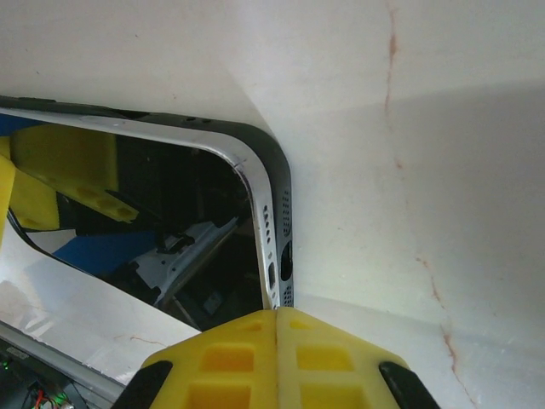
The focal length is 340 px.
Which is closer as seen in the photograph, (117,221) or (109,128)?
(109,128)

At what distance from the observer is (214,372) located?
0.199ft

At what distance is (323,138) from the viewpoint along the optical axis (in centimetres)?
7.6

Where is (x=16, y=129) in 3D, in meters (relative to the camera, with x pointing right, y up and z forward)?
(-0.092, 0.027, 0.119)

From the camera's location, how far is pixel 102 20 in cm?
9.1

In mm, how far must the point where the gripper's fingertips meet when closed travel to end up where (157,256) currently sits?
47

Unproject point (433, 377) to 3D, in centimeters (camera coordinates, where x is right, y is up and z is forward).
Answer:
(4.6, -4.9, 9.4)

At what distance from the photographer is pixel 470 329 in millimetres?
81

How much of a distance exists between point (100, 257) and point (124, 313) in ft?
0.206

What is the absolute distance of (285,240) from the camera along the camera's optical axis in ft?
0.296

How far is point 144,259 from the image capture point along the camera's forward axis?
0.385 feet

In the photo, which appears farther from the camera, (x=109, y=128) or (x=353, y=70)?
(x=109, y=128)

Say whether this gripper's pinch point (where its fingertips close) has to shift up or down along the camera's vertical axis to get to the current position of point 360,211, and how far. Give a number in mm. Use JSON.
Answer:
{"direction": "up", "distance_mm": 32}

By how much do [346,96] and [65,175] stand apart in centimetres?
10.2

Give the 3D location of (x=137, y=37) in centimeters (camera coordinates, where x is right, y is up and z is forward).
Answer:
(-3.5, 4.4, 8.8)

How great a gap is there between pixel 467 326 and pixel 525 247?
0.026 metres

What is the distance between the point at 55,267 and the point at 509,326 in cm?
22.1

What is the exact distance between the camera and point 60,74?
0.111 m

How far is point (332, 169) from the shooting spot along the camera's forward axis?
0.078 meters

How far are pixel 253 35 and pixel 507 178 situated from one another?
0.058 meters

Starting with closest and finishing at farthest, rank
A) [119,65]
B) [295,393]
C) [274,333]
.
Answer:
[295,393] < [274,333] < [119,65]

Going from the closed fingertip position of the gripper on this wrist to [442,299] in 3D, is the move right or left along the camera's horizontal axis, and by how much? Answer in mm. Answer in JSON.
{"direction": "right", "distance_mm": 40}

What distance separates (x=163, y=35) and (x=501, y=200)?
0.279ft

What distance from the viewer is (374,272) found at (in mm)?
87

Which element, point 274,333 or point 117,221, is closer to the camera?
point 274,333

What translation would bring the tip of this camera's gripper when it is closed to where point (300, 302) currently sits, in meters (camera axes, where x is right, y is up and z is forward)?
(0.008, 0.002, 0.013)

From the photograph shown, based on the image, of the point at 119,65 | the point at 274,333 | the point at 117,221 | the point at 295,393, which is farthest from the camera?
the point at 117,221
